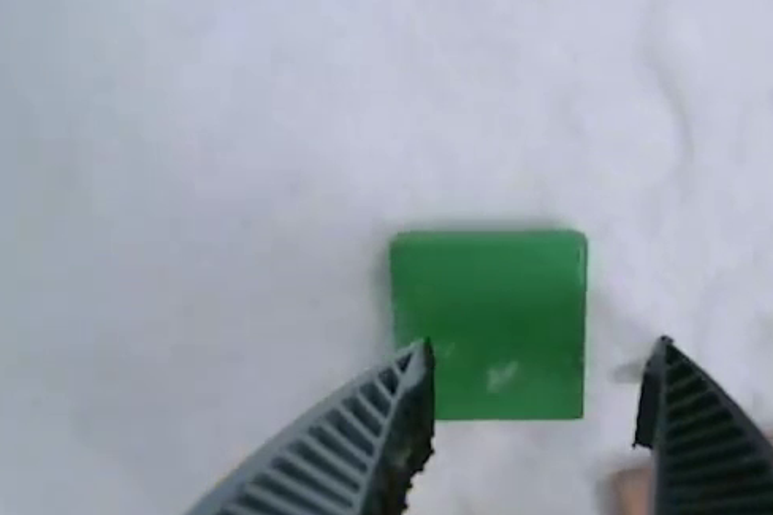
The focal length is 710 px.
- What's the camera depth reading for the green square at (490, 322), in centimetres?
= 13.5
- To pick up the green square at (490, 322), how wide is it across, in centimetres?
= 3.7
